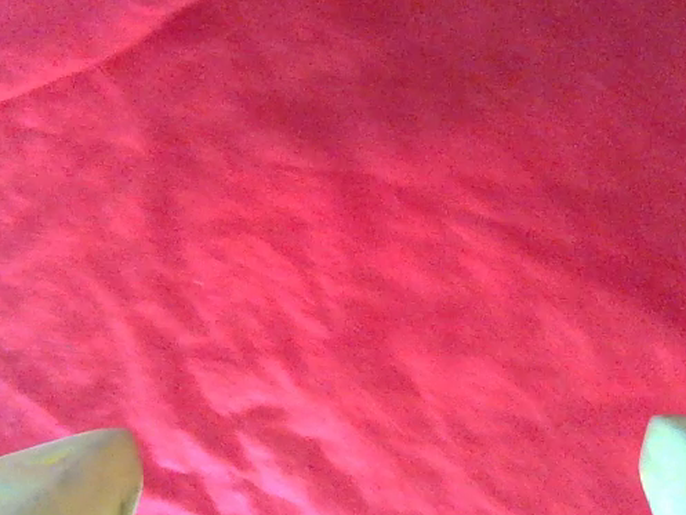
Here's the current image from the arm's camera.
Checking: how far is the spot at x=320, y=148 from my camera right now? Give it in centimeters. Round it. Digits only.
15
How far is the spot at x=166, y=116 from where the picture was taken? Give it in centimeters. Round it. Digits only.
17
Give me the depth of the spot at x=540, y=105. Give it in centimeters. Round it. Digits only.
12
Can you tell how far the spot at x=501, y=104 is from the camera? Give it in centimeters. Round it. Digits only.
12
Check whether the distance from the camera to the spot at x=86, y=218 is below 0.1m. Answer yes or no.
no
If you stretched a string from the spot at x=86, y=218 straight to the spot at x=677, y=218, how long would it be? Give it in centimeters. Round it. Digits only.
18
